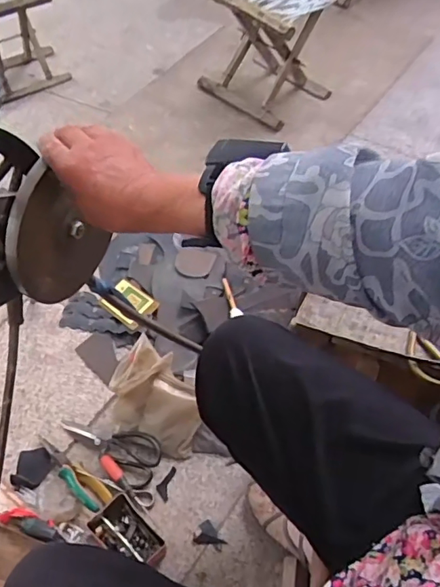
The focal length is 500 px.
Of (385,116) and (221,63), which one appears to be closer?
(385,116)

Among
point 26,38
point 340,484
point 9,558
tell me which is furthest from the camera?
point 26,38

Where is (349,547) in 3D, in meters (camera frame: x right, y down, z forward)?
(0.118, 0.234, 0.451)

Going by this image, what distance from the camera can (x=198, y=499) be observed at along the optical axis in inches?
32.43

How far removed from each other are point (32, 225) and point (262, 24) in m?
0.95

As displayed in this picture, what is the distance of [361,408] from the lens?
509 millimetres

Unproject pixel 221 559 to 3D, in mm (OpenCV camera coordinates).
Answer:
(3, 429, 763)

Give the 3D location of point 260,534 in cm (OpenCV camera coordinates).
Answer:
(6.7, 39.7, 79.1)

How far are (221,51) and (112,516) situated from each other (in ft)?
4.36

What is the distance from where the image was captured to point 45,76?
5.150ft

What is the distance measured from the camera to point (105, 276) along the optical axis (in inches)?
43.62

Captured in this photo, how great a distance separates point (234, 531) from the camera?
79.3 cm

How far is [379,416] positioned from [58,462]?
23.07 inches

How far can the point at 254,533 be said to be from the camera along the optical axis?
79.1 centimetres

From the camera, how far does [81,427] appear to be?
0.89 meters

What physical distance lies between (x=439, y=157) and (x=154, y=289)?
0.74 meters

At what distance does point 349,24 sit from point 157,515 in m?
1.42

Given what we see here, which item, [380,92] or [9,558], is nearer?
[9,558]

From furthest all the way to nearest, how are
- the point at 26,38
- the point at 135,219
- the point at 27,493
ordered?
1. the point at 26,38
2. the point at 27,493
3. the point at 135,219

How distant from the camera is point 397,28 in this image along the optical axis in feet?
5.06

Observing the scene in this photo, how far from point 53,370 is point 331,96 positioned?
3.351 ft

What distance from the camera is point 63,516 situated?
2.505 feet

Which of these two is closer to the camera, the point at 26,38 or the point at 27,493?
the point at 27,493
